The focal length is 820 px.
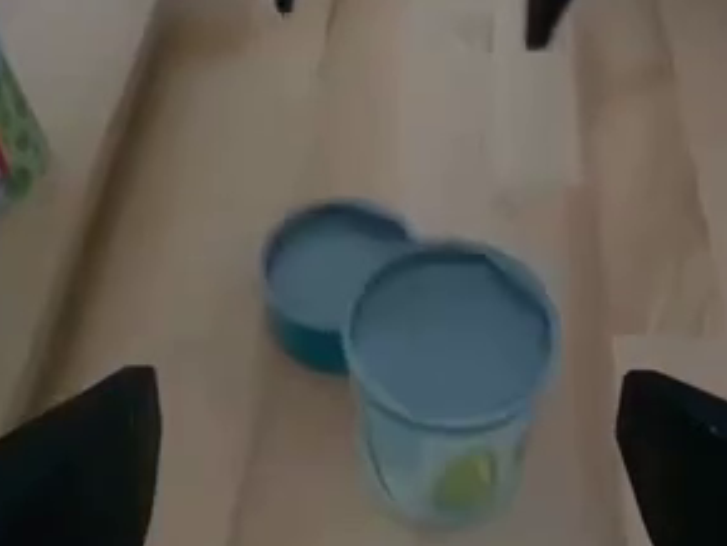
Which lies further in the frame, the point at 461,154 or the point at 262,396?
the point at 461,154

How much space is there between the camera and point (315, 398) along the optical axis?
328mm

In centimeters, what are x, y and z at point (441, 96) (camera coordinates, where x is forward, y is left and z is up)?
(43.1, -4.0, 9.3)

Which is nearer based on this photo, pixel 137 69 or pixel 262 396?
pixel 262 396

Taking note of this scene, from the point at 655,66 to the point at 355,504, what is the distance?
0.29 meters

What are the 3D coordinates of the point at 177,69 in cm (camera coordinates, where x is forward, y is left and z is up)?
(44.9, 10.4, 11.3)

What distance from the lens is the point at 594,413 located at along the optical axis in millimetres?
322

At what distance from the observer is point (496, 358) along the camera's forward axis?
250mm

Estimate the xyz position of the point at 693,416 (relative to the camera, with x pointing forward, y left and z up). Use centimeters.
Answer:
(9.2, -3.6, -1.6)

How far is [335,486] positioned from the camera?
0.31 meters

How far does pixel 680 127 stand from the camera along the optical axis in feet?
1.35

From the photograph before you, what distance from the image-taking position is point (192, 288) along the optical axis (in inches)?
14.21

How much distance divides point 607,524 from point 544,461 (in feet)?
0.10

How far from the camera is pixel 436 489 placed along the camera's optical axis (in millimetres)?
266

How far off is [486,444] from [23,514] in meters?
0.19

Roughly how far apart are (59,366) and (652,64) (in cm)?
33.7

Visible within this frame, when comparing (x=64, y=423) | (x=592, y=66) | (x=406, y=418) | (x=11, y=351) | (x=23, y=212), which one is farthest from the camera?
(x=592, y=66)

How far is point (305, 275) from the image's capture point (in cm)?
32.9

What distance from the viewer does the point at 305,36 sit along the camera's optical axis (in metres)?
0.46

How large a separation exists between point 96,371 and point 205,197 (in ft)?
0.33

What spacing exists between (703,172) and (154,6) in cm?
28.3

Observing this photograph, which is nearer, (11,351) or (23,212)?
(11,351)

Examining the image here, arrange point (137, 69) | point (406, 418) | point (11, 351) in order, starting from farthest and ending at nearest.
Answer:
1. point (137, 69)
2. point (11, 351)
3. point (406, 418)
